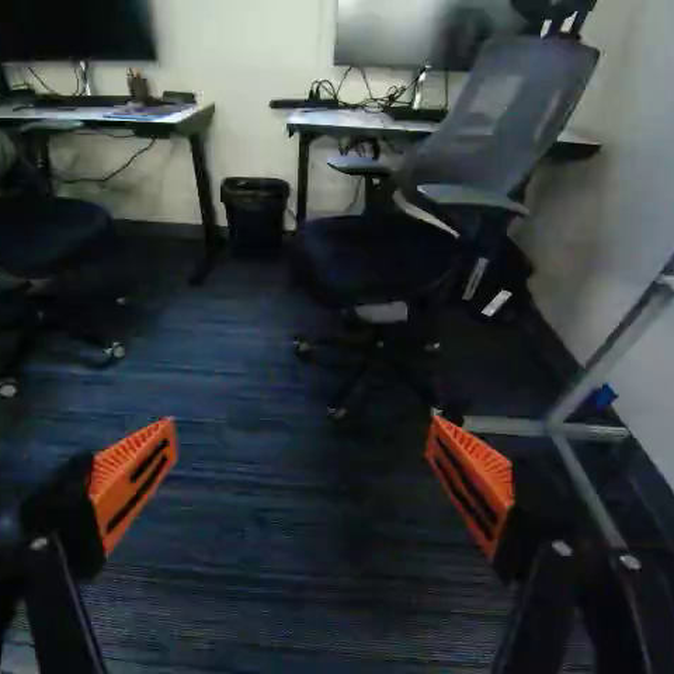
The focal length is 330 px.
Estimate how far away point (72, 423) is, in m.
1.138
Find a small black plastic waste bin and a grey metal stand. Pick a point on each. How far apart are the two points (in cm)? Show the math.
Small black plastic waste bin: at (257, 214), depth ~ 186.5 cm
Grey metal stand: at (591, 381), depth ~ 90.7 cm
Gap across the image ~ 132.7 cm
Depth gap = 186.5 - 90.7 = 95.8 cm
Distance = sqrt(gap across the image**2 + depth gap**2) = sqrt(132.7**2 + 95.8**2) = 163.7 cm
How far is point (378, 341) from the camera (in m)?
1.299
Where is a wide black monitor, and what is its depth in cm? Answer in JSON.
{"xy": [66, 28], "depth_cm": 142.1}
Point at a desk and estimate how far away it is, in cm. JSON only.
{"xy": [100, 115], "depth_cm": 130.3}
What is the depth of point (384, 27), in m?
1.363
